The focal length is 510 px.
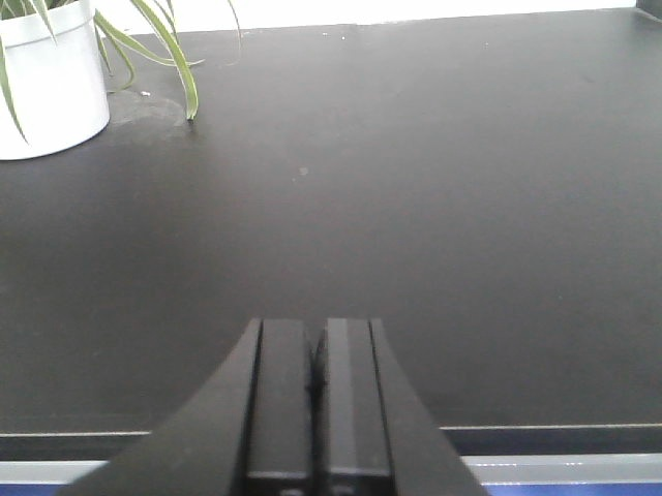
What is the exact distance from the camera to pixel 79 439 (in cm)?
25.4

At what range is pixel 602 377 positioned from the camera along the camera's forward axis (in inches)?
10.19

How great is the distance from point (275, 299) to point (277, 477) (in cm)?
24.6

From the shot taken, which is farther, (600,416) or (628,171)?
(628,171)

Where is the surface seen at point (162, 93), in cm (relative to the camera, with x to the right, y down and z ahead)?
(-19.7, -16.7, 64.8)

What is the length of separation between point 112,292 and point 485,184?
11.43 inches

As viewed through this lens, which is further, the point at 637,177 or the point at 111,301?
the point at 637,177

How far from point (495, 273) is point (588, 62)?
17.45 inches

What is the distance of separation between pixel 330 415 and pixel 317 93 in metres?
0.554

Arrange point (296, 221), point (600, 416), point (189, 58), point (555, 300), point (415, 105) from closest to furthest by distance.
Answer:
1. point (600, 416)
2. point (555, 300)
3. point (296, 221)
4. point (415, 105)
5. point (189, 58)

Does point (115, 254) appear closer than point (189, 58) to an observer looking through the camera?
Yes

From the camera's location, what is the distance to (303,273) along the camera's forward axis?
339 millimetres

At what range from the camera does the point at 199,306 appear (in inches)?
12.57

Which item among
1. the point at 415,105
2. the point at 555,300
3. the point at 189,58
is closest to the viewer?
the point at 555,300

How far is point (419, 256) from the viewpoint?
0.345 metres

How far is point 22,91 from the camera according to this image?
17.79 inches

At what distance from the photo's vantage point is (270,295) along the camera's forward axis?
1.059ft

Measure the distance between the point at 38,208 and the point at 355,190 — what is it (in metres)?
0.262

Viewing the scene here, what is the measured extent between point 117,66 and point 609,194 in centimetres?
64.0

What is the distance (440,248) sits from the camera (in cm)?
35.0

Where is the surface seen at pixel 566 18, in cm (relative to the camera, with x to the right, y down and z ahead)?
(42.5, -35.7, 88.5)

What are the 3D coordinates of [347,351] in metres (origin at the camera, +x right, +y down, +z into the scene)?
(0.006, 0.025, 0.102)

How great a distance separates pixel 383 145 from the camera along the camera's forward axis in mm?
481
